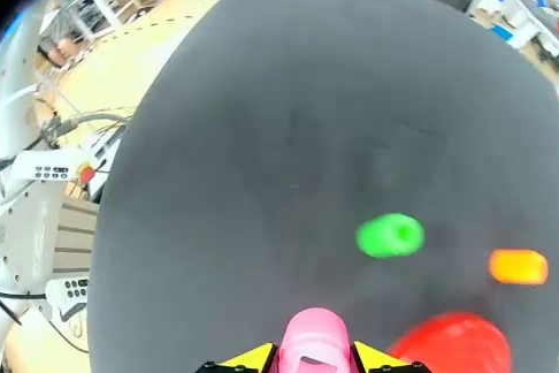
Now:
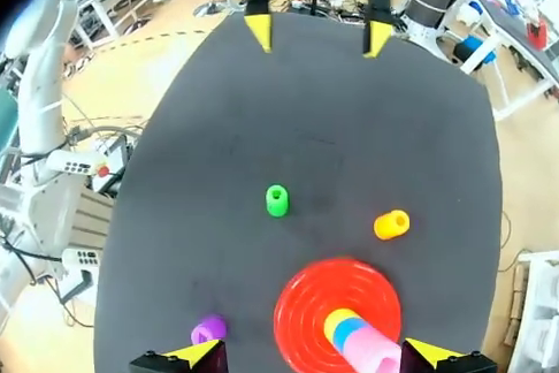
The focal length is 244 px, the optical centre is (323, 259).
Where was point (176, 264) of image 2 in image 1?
[200, 332]
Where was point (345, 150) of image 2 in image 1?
[458, 149]
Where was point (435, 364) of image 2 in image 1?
on the gripper
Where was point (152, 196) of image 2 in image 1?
[148, 214]
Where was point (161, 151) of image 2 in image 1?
[160, 138]
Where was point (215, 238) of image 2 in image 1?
[267, 293]
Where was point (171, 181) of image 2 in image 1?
[179, 188]
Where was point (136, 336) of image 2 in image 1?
out of view
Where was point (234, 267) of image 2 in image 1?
hidden
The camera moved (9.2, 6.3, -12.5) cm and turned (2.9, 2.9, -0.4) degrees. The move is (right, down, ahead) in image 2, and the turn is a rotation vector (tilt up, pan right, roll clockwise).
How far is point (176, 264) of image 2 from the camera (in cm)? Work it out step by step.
Match in image 1: (200, 332)
Lens distortion: too large to triangulate
Estimated depth ≈ 29.8 cm
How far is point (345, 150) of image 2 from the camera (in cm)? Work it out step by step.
Match in image 1: (458, 149)
Lens distortion: too large to triangulate
Estimated depth ≈ 33.7 cm
